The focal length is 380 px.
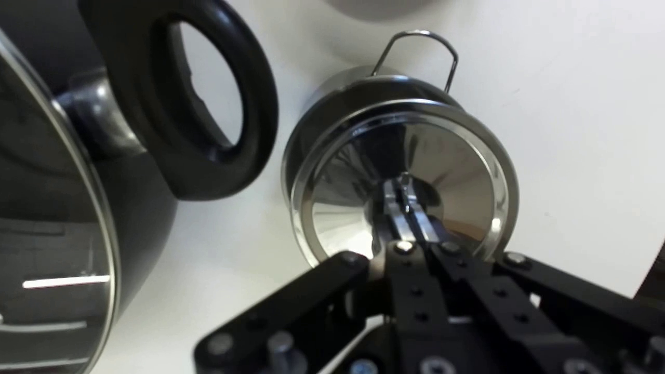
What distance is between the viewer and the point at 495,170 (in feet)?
0.567

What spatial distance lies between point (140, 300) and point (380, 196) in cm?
23.3

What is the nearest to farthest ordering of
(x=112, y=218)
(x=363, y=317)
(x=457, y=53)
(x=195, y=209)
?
(x=363, y=317), (x=112, y=218), (x=457, y=53), (x=195, y=209)

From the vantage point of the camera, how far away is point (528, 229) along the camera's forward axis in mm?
275

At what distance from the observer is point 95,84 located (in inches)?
5.59

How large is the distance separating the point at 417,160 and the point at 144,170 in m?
0.125

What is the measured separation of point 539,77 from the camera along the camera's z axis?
0.760 feet

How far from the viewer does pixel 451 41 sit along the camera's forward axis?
22.4 centimetres

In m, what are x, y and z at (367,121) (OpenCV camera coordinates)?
(0.015, -0.029, 0.167)

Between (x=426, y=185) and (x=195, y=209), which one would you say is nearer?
(x=426, y=185)

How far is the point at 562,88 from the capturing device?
235mm

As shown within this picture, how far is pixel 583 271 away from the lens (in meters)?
0.288

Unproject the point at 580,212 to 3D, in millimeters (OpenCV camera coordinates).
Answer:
(174, 17, 269)

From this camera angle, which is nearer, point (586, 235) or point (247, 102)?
point (247, 102)

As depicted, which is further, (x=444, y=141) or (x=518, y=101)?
(x=518, y=101)

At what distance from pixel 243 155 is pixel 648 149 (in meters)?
0.264

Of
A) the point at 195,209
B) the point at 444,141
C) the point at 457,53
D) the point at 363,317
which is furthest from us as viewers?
the point at 195,209

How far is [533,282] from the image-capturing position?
111mm

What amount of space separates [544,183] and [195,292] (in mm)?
270

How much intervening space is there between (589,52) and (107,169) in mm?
262

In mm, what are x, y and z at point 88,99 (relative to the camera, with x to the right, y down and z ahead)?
(-91, -33, 142)

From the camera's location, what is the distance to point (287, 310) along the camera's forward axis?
9.7cm
